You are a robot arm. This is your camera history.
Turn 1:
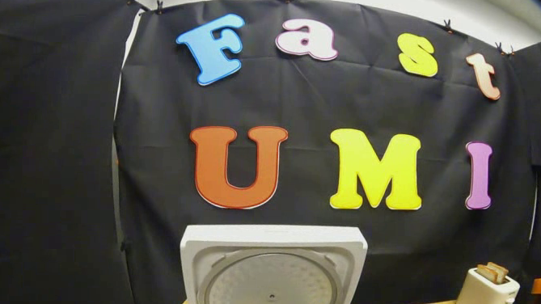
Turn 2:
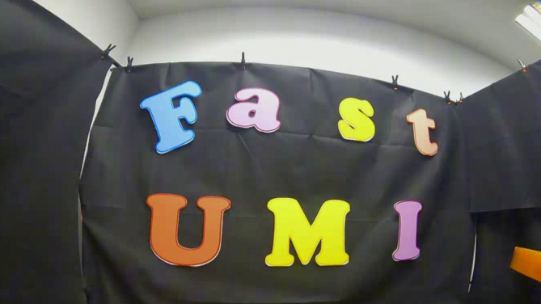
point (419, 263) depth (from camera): 86 centimetres
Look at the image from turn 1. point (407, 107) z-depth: 84 centimetres
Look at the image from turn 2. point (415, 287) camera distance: 81 centimetres
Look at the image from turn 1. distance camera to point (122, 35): 84 centimetres
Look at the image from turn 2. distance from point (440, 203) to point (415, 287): 43 centimetres
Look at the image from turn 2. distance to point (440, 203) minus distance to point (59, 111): 21 centimetres
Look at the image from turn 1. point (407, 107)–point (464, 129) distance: 26 centimetres
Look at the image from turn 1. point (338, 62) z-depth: 87 centimetres
